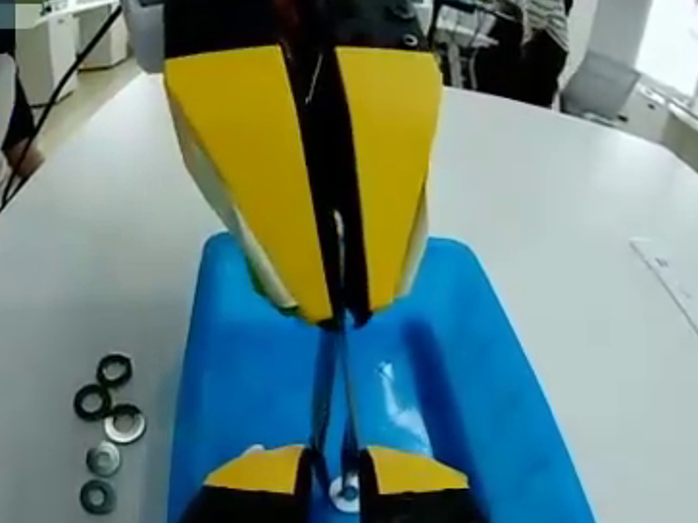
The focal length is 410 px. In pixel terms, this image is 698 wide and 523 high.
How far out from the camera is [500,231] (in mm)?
307

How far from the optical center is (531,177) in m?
0.408

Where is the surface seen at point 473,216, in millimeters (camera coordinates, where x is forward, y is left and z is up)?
(318, -102, 37)

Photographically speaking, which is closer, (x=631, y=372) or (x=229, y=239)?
(x=229, y=239)

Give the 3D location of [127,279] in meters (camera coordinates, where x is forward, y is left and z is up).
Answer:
(0.211, 0.128, -0.010)

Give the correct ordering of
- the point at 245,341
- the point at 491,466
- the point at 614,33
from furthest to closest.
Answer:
the point at 614,33
the point at 245,341
the point at 491,466

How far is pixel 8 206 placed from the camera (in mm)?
244

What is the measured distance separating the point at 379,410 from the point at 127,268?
16.5 cm

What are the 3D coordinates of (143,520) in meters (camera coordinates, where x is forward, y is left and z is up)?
(0.116, 0.077, -0.097)

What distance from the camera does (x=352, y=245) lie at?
0.064 meters

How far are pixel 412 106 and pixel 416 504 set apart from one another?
3.11 inches

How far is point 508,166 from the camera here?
16.49 inches

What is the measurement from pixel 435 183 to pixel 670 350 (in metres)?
0.246

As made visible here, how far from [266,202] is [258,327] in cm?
14.5

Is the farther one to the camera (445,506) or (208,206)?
(208,206)

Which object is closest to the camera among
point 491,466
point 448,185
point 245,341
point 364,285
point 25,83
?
point 364,285

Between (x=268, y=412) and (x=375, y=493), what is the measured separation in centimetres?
9.4

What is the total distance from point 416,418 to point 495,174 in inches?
11.92

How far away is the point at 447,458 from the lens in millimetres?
154

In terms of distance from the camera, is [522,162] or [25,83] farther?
[25,83]

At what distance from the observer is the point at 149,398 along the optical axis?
158mm

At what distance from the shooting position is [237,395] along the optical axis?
0.548 feet

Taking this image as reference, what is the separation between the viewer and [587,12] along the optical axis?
2.861 metres
